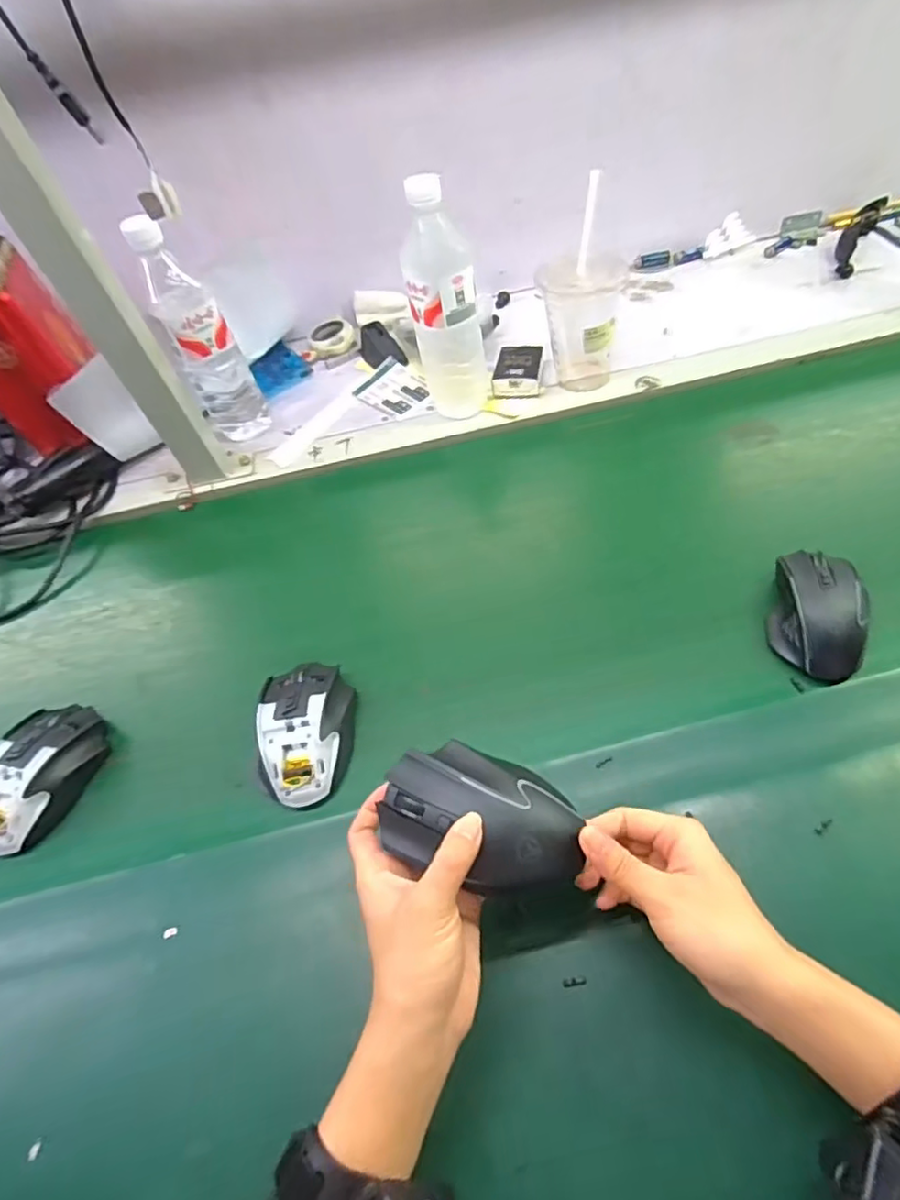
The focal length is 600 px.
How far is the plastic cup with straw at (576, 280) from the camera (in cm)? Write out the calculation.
Edges: (599, 170), (569, 391)
Physical span ≈ 23.9 cm
Apparent span = √((599 − 569)² + (391 − 170)²) = 223 px
Depth = focal length × physical span / apparent span = 600 × 23.9 / 223 = 64.3 cm
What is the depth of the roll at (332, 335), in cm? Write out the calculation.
Edges: (308, 338), (356, 338)
Physical span ≈ 6.4 cm
Apparent span = 356 − 308 = 48 px
Depth = focal length × physical span / apparent span = 600 × 6.4 / 48 = 80.0 cm
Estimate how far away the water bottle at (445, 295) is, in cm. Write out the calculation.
Edges: (422, 172), (464, 419)
Physical span ≈ 26.1 cm
Apparent span = √((464 − 422)² + (419 − 172)²) = 251 px
Depth = focal length × physical span / apparent span = 600 × 26.1 / 251 = 62.4 cm
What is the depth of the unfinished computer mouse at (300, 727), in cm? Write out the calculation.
Edges: (305, 663), (305, 809)
Physical span ≈ 11.4 cm
Apparent span = 809 − 663 = 146 px
Depth = focal length × physical span / apparent span = 600 × 11.4 / 146 = 46.8 cm
